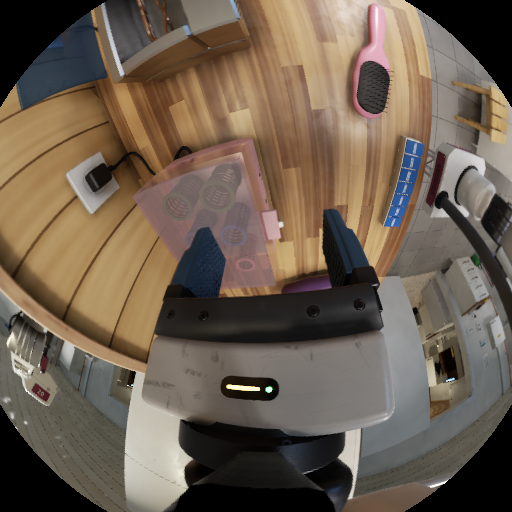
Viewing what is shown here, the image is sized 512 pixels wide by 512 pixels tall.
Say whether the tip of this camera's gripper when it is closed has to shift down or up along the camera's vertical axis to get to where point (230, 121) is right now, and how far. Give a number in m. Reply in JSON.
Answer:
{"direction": "up", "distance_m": 0.195}

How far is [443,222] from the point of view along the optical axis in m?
1.172

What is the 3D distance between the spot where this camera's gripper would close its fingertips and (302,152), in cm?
21.0

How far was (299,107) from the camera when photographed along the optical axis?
0.196 m

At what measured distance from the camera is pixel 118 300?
0.238 m

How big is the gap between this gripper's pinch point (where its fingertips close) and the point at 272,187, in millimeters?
211

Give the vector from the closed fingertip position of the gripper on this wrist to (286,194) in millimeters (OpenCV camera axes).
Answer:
(48, -101, 186)

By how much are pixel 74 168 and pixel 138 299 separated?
263 millimetres

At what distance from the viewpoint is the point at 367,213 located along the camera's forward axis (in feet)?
1.064

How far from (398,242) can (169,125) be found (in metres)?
0.581

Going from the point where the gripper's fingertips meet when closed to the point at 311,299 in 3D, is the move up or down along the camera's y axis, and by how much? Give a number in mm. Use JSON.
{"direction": "down", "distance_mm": 30}

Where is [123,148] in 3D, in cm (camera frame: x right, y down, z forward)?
(-26.3, -21.3, 23.9)

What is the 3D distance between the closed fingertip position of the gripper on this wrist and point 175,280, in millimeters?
72

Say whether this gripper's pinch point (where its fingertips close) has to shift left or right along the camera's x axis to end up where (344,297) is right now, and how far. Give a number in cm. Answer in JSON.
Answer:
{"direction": "right", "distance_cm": 2.4}

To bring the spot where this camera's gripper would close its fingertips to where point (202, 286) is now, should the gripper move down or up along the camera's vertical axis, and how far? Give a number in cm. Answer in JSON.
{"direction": "down", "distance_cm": 3.3}

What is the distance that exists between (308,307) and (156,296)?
0.369 metres

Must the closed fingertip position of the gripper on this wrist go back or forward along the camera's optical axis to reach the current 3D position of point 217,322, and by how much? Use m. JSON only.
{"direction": "back", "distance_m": 0.065}

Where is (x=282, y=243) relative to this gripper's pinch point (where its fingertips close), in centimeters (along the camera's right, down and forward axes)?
(5.3, -1.5, 28.3)

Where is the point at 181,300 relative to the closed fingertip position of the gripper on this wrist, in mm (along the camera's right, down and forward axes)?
(-44, 34, -54)

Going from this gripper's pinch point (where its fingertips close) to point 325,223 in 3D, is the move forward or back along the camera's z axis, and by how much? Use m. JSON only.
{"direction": "back", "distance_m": 0.023}
